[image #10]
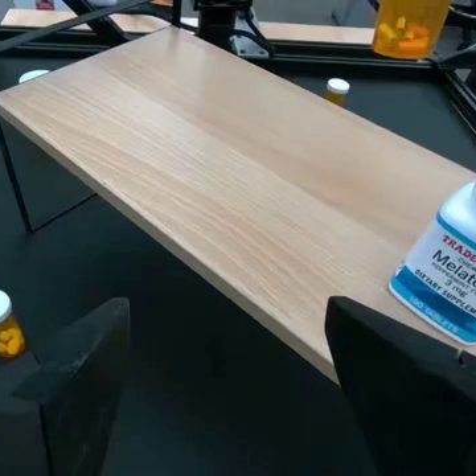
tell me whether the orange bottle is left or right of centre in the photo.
right
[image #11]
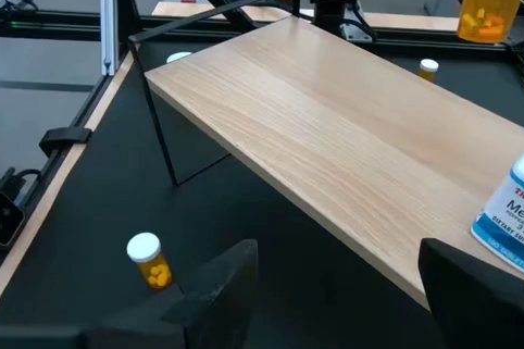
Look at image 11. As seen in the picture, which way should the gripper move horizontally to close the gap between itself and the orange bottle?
right
